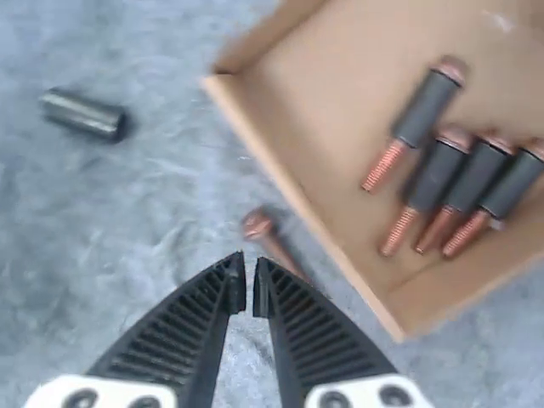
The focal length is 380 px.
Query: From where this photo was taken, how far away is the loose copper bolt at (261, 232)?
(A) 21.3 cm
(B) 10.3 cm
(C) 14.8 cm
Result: A
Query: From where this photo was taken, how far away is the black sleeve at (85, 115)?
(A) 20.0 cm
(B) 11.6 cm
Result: A
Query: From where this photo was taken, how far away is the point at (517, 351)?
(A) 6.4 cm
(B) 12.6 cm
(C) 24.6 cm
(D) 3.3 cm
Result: C
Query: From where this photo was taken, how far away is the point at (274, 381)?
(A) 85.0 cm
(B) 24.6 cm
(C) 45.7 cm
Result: B
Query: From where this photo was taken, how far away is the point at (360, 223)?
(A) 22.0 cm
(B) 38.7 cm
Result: A
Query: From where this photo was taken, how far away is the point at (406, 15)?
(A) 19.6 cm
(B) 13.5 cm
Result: A
